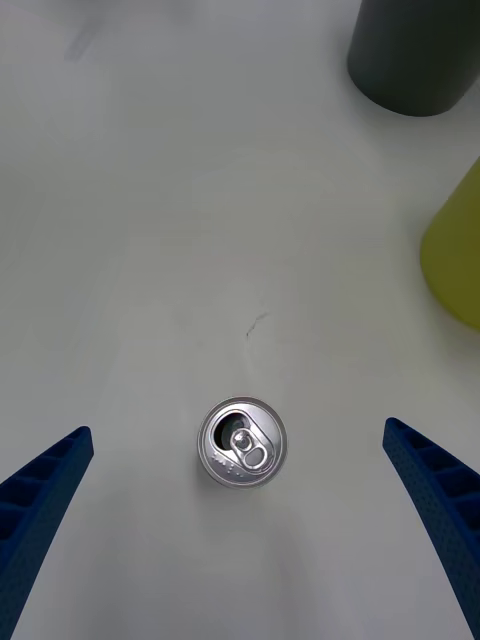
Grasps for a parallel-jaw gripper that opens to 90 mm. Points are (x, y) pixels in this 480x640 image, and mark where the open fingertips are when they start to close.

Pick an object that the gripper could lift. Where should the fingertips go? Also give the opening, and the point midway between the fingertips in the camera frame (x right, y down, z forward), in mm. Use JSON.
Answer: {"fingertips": [[210, 393], [265, 500]], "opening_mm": 74, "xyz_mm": [1, 77, 248]}

